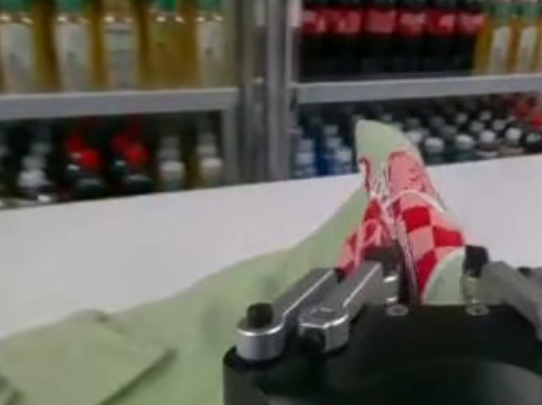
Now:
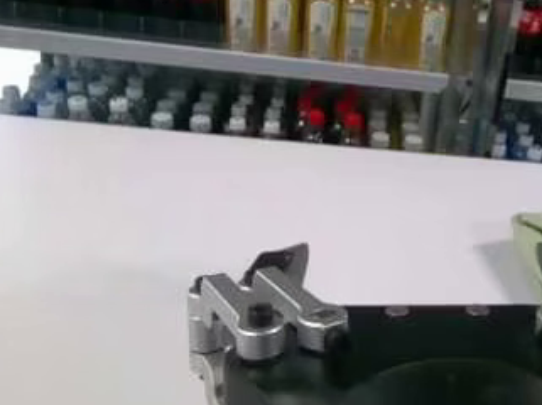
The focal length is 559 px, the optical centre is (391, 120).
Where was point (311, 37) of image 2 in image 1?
[65, 68]
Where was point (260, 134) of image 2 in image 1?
[18, 190]
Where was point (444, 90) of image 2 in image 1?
[238, 105]
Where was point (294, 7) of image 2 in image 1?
[36, 34]
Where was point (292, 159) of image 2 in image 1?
[6, 237]
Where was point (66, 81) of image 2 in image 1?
out of view
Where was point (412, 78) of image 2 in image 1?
[199, 97]
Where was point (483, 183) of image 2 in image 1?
[260, 216]
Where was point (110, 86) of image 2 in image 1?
out of view
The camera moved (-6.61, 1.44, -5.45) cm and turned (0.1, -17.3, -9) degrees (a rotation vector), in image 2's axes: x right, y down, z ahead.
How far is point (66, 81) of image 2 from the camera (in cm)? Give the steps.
Match in image 1: out of view, so can't triangulate
Depth by eye ≈ 118.2 cm
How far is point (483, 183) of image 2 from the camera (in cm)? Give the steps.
Match in image 1: (260, 216)
Lens distortion: small
With the camera's turn undone = (260, 216) rotated by (-0.1, 17.3, 9) degrees = (417, 206)
Shift in x = 417 − 483 = -66 px
Pixels from centre = 417 − 391 = 26 px
Depth = (focal length × move right − pixels from centre × move ahead) ÷ shift = (559 × (-6.61) − 26 × (-5.45)) ÷ (-66) = (-3694.99 − (-141.7)) ÷ (-66) = -3553.29 ÷ (-66) = 53.8 cm
